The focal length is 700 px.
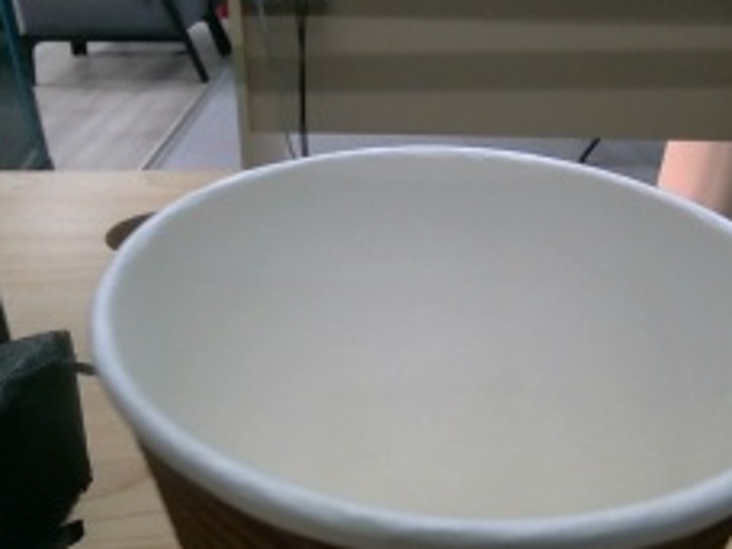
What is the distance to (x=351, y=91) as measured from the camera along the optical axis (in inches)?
57.16

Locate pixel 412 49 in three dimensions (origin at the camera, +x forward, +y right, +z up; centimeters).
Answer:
(141.3, 9.2, 44.5)

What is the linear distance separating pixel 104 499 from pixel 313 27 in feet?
4.305

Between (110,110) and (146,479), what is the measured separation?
109.94 inches

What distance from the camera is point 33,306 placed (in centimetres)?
28.5

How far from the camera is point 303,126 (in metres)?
1.478

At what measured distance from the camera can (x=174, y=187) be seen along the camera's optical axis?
0.395m

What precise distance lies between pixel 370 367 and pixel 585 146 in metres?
2.469

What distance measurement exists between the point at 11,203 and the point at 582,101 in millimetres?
1312

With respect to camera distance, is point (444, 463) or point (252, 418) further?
point (444, 463)

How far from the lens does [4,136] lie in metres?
1.888

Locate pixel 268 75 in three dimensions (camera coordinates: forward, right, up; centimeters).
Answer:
(143.1, -19.8, 39.9)

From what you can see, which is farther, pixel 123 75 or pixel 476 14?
pixel 123 75

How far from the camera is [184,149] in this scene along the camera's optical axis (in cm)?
236.2

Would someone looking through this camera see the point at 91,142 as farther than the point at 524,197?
Yes

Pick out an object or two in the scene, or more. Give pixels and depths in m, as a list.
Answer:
- cup (457, 364): 0.127 m

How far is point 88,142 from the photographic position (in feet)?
7.935

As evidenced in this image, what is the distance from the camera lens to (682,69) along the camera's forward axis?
1450mm
